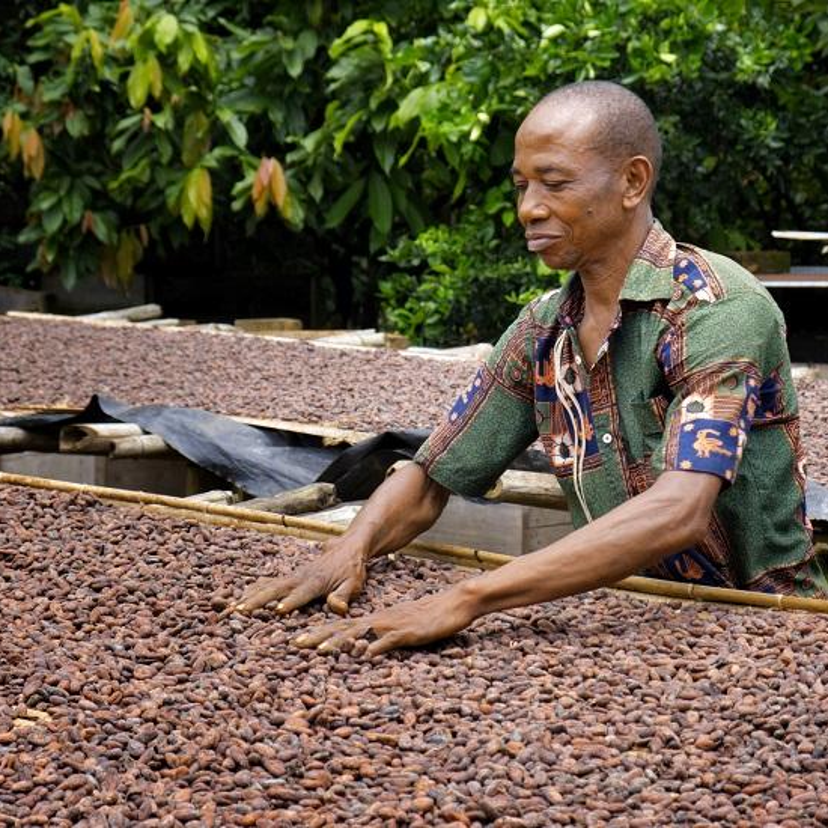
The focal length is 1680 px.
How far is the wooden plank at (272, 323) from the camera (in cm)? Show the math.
Opposite edges: (234, 326), (303, 324)
Real size ≈ 28.3 cm
Apparent size = √((303 − 234)² + (326 − 324)²) = 69 px
Depth = focal length × real size ÷ apparent size = 1680 × 28.3 ÷ 69 = 689.0 cm
